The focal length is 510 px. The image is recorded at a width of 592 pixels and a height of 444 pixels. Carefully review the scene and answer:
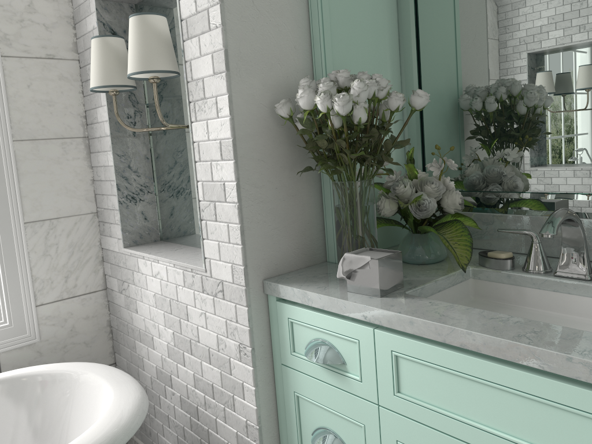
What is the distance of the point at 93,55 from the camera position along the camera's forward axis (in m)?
2.02

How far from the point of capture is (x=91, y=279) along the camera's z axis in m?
2.50

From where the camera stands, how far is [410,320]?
48.3 inches

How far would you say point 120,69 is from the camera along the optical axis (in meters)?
2.02

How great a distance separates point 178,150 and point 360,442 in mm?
1355

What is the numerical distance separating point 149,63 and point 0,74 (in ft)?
3.01

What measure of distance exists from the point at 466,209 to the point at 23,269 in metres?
1.91

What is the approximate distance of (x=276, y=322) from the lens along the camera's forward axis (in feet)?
5.42

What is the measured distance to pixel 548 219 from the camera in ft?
4.38

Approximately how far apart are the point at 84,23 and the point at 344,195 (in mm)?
1553

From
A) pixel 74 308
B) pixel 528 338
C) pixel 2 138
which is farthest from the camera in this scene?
pixel 74 308

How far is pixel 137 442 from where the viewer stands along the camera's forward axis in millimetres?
2480

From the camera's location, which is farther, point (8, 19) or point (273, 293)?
point (8, 19)

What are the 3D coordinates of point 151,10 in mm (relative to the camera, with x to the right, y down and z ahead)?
(-622, -821, 2210)

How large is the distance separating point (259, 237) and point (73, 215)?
122cm

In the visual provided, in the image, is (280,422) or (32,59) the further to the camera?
(32,59)

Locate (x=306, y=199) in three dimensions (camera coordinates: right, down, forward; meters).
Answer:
(0.04, 0.00, 1.78)

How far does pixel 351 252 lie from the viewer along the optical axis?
147 cm

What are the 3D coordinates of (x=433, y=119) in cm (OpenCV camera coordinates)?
(52, -31, 194)

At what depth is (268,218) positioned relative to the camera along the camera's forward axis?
1.67 m

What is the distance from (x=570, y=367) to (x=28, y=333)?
221 centimetres

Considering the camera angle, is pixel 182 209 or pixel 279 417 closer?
pixel 279 417

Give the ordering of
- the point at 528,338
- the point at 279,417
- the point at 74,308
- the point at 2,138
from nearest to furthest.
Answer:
the point at 528,338 < the point at 279,417 < the point at 2,138 < the point at 74,308
